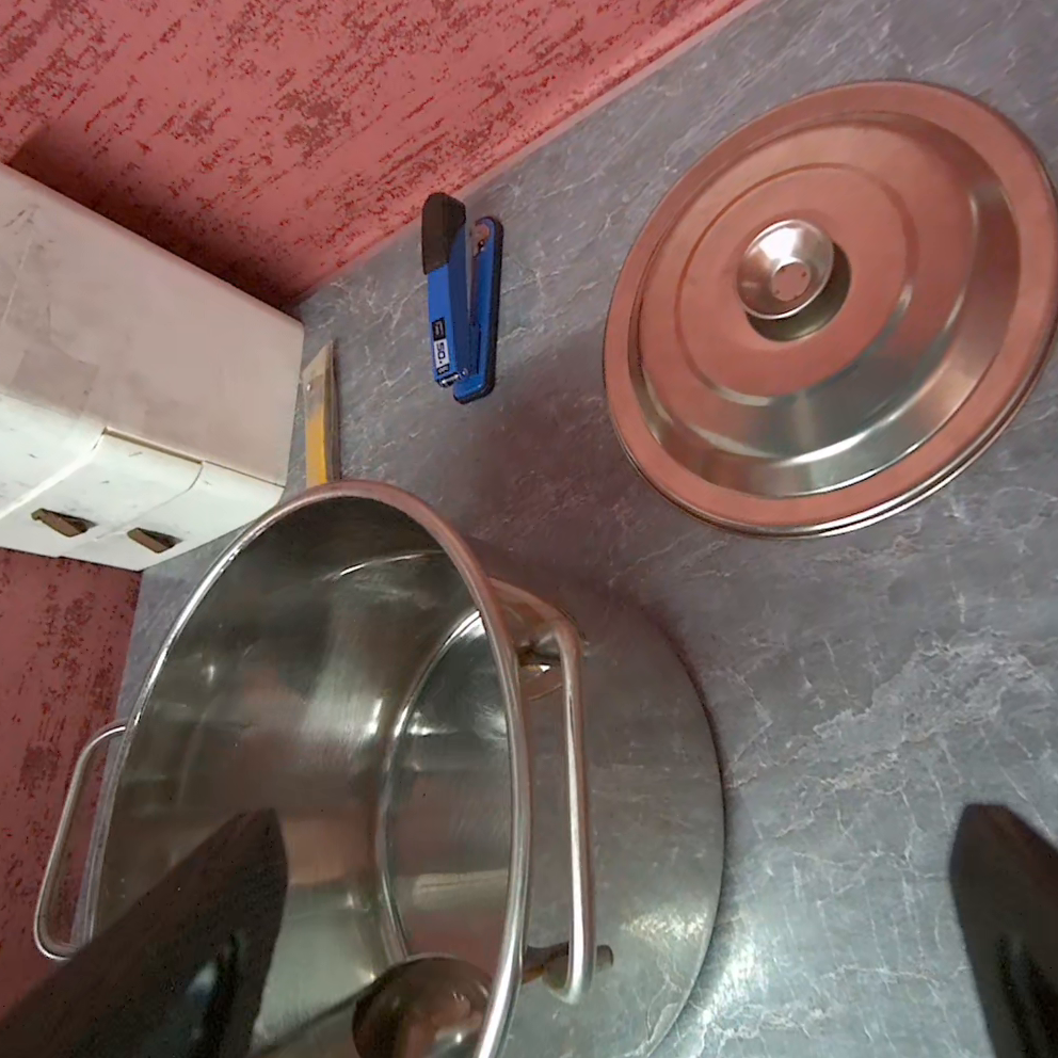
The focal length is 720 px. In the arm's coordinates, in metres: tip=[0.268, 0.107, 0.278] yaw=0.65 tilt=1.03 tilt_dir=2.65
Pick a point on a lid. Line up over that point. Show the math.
Lid: pixel (844, 281)
Going straight down, the gripper lands at: (981, 819)
Error right in the image ≈ -0.015 m
Error up in the image ≈ 0.241 m
Image right, in the arm's axes = (cos(yaw), sin(yaw)) = (cos(0.65), sin(0.65)) = (0.796, 0.605)
Image up, in the arm's axes = (-sin(yaw), cos(yaw)) = (-0.605, 0.796)
Move = error right × image right + error up × image up = -0.015 × (0.796, 0.605) + 0.241 × (-0.605, 0.796) = (-0.158, 0.183) m
New position = tip + move = (0.268, 0.107) + (-0.158, 0.183) = (0.110, 0.290) m
Length of the move = √((-0.158)² + 0.183²) = 0.242 m
Lined up to begin with (within 0.02 m)? 0.242 ≥ 0.02, so no
